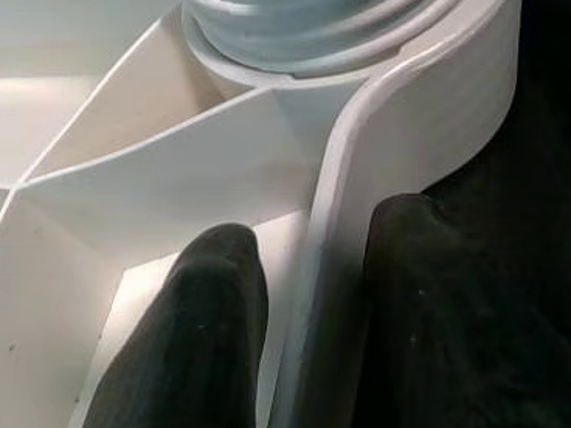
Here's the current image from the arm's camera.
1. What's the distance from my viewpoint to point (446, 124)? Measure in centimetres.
10.5 centimetres.
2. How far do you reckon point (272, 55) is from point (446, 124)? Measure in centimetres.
3.1 centimetres.
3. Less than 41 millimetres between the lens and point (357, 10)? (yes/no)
No.
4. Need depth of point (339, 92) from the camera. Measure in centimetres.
9.7 centimetres.
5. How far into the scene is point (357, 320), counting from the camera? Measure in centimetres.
9.5 centimetres.
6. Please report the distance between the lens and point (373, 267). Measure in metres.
0.089 metres.
